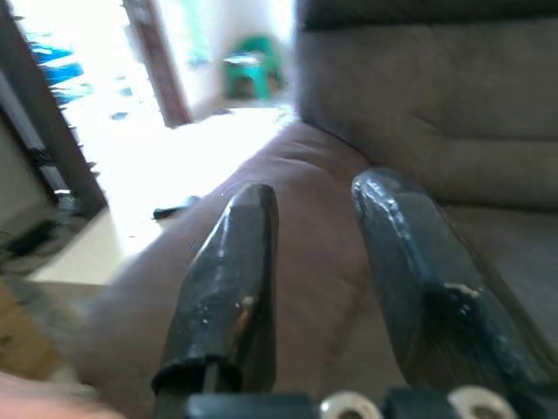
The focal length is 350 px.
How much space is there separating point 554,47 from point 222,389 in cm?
66.8

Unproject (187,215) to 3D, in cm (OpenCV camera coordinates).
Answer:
(-12.4, 1.9, 46.7)

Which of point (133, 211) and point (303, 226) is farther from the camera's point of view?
point (133, 211)

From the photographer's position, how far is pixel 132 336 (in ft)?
1.03

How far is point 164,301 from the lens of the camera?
13.33 inches

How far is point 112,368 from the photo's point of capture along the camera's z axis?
0.31 m

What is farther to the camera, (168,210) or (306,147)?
(168,210)

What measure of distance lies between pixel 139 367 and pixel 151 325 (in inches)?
1.41

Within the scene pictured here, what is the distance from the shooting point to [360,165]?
624 mm

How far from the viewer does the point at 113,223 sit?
89.5 centimetres

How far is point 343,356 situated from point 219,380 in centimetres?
38.4

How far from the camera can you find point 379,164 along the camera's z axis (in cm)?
63.2

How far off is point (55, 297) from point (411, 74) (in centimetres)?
88.5

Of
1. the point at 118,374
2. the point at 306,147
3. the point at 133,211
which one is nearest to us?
the point at 118,374

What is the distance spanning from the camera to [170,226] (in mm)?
456

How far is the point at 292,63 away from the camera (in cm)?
69.7

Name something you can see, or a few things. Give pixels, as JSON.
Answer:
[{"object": "green stool", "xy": [254, 73]}]

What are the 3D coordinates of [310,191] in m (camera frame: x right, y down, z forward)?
(0.046, -0.014, 0.513)
